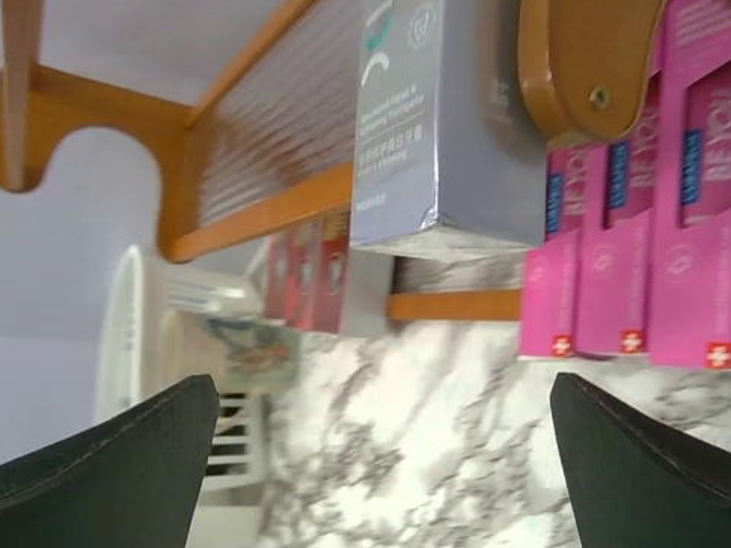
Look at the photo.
Prompt: Answer up or down. In the frame, which way is the pink box located at column 710, row 321 from the pink toothpaste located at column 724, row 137?
Response: down

Prompt: On which side of the pink toothpaste does the gripper appear in the picture, right or left?
Response: left

Prompt: Which way must the pink box located at column 710, row 321 move, left or right in the image, to line up with the gripper?
Response: left

